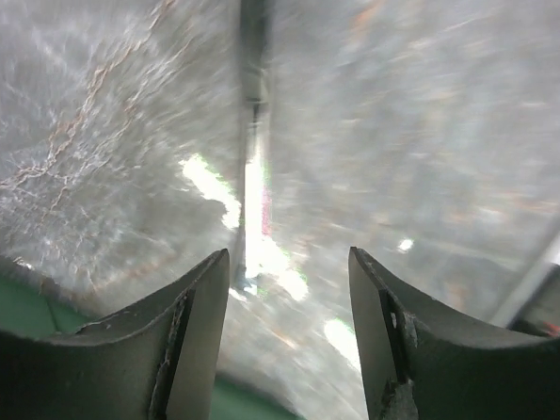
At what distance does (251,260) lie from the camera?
23.2cm

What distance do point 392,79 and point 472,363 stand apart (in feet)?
0.803

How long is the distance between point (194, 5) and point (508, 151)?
281 millimetres

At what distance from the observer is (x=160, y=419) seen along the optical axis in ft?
0.248

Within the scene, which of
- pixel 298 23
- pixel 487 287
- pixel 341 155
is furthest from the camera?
pixel 487 287

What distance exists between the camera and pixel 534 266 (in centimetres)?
35.3

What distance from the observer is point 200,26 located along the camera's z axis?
203 millimetres

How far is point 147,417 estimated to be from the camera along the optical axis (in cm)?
7.1

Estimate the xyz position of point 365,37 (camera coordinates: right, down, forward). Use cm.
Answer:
(5.8, -11.6, 24.5)

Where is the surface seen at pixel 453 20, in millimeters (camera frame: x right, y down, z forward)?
(132, -144, 274)

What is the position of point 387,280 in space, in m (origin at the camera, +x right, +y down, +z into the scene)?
(0.033, 0.021, 0.111)

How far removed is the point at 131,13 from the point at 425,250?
25.6 cm

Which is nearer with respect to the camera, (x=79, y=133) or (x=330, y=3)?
(x=79, y=133)

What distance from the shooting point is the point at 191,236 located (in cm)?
21.5

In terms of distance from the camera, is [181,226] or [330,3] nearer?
[181,226]

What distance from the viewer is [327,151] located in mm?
244

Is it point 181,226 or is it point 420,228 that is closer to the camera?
point 181,226

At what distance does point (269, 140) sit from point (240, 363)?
0.469 ft

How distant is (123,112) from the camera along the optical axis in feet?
0.635

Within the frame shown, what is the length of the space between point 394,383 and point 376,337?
0.75 inches

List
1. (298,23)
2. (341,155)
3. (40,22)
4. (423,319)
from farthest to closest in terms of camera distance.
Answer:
1. (341,155)
2. (298,23)
3. (40,22)
4. (423,319)

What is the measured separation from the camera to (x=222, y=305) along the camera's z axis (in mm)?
134

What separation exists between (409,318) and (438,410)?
22mm
